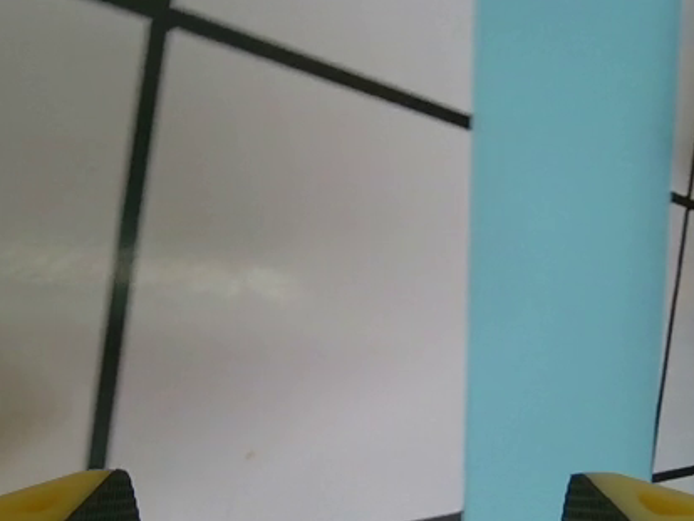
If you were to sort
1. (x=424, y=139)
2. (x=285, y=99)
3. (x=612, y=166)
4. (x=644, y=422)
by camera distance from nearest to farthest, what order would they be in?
(x=285, y=99)
(x=424, y=139)
(x=612, y=166)
(x=644, y=422)

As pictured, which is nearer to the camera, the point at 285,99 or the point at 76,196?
the point at 76,196

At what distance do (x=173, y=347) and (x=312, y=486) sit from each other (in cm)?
4.6

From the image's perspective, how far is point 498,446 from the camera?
180mm

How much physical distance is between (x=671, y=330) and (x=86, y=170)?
0.688 feet

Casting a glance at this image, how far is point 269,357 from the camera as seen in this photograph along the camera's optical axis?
132mm

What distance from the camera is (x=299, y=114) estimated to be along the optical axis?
0.131 metres

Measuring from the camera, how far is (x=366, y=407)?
149 mm

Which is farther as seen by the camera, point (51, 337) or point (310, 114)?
point (310, 114)

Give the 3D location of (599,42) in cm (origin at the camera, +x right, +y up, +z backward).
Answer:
(7.3, 6.3, -19.3)

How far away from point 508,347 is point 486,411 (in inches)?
0.71

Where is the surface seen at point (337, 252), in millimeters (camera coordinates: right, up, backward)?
(-2, 2, -140)

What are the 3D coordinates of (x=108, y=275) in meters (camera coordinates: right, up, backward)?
(-0.040, -0.003, -0.110)

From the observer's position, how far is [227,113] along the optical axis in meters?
0.121

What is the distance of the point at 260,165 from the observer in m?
0.127

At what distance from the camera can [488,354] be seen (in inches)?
6.86

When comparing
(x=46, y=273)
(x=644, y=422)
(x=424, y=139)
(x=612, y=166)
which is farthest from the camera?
(x=644, y=422)

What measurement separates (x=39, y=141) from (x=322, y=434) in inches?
3.17

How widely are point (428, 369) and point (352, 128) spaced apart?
2.40 inches

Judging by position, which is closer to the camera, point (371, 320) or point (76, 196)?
point (76, 196)

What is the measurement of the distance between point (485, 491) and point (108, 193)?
127 mm

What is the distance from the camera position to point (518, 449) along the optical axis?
0.610ft

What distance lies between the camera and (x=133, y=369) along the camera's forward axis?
11.4cm
